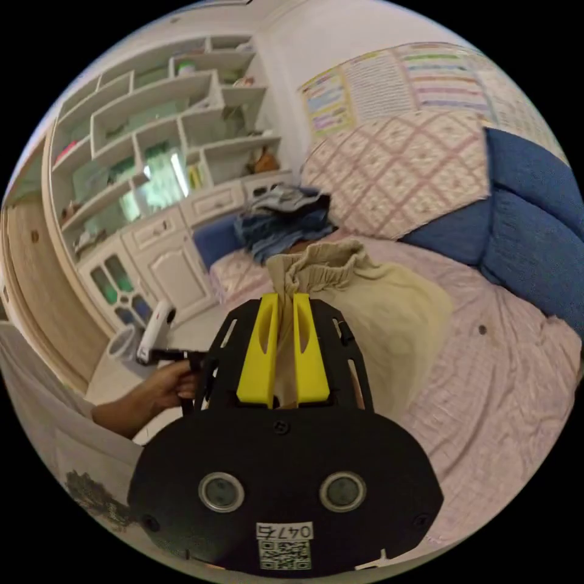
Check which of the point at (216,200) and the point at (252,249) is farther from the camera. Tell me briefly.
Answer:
Farther: the point at (216,200)
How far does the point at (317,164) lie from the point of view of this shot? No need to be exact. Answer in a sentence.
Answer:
It's 0.94 m away.
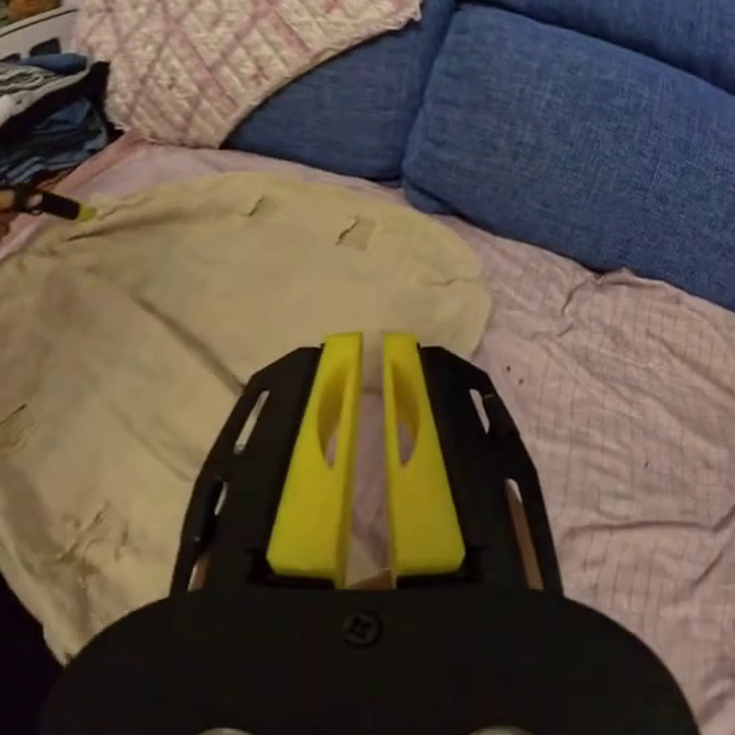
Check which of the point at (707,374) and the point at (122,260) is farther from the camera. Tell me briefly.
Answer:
Farther: the point at (122,260)
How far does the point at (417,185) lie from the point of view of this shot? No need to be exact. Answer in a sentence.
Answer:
It's 0.61 m away.
